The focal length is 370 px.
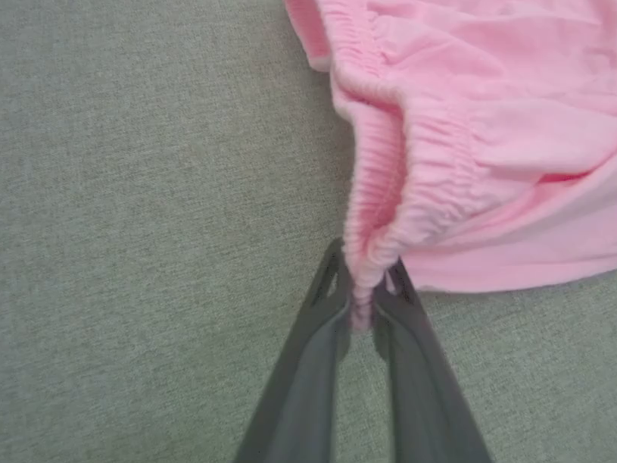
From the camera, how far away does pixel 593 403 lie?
149 mm

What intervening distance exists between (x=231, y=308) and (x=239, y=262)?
19 millimetres

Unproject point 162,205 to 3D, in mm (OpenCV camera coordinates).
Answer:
(-62, -11, 166)

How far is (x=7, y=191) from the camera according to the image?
0.167 metres

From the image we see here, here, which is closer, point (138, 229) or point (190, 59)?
point (138, 229)

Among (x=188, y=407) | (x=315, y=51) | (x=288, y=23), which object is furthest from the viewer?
(x=288, y=23)

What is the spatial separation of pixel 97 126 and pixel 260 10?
10.7 centimetres

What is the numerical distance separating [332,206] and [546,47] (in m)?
0.137

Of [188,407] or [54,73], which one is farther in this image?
[54,73]

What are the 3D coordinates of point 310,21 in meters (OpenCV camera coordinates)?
(0.001, -0.100, 0.173)

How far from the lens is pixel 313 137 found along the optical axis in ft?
0.582

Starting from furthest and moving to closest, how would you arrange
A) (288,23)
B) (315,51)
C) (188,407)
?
(288,23) → (315,51) → (188,407)

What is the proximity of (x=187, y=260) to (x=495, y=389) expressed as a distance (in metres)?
0.139

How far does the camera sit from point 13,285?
0.509 ft

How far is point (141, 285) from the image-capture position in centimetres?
15.6

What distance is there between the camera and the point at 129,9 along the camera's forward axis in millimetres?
206

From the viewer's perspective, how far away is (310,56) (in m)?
0.184

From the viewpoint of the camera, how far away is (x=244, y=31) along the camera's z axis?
0.657ft

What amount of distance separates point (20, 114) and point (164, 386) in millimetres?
142

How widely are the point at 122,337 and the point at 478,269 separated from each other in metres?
0.143

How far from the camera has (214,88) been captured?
18.6 centimetres

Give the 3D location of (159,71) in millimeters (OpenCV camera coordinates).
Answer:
(-74, -80, 190)

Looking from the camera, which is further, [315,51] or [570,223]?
[315,51]
